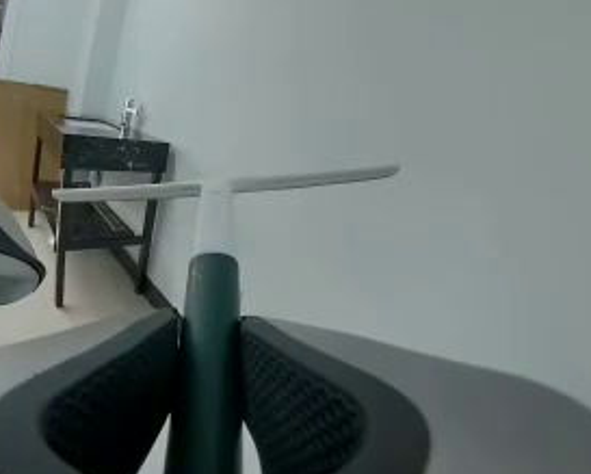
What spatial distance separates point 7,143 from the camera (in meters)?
1.707

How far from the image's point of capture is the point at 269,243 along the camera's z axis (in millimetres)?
1079

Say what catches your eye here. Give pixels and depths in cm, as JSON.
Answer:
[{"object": "squeegee", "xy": [213, 382], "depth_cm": 10.9}]

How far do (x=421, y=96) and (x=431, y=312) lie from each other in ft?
1.631

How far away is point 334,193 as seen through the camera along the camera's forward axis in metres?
0.906

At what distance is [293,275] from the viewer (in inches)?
40.50

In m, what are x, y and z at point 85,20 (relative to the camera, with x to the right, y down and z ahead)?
(-1.476, -1.510, 1.667)

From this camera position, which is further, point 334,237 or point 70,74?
point 70,74

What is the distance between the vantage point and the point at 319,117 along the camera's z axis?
89.8 cm

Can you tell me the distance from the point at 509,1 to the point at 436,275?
62.2cm

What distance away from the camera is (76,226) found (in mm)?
1349

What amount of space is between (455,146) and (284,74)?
558 millimetres

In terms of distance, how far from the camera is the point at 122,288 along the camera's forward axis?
5.444 ft

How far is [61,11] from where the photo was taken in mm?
1573

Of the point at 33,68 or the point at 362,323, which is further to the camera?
the point at 33,68

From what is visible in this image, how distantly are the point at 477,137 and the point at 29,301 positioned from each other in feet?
6.016

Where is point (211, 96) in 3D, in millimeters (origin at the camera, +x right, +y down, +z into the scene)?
(-325, -552, 1176)

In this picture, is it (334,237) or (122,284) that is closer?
(334,237)
